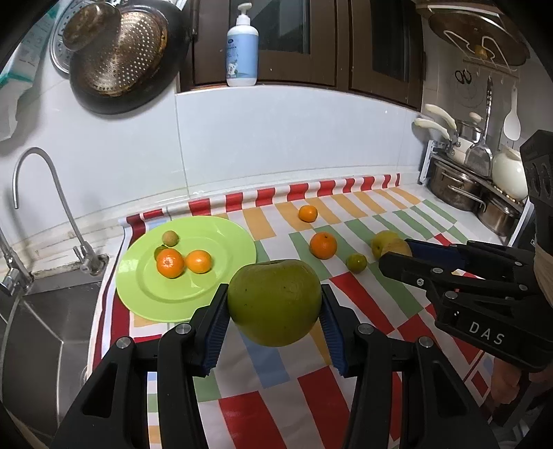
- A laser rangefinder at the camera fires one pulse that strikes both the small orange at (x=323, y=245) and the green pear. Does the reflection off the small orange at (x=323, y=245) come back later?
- Yes
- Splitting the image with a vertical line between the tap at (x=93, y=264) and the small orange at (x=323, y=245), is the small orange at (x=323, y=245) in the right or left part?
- Right
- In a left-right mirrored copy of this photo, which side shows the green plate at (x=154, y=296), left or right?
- Right
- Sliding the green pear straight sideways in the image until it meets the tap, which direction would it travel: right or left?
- Left
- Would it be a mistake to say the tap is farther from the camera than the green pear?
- No
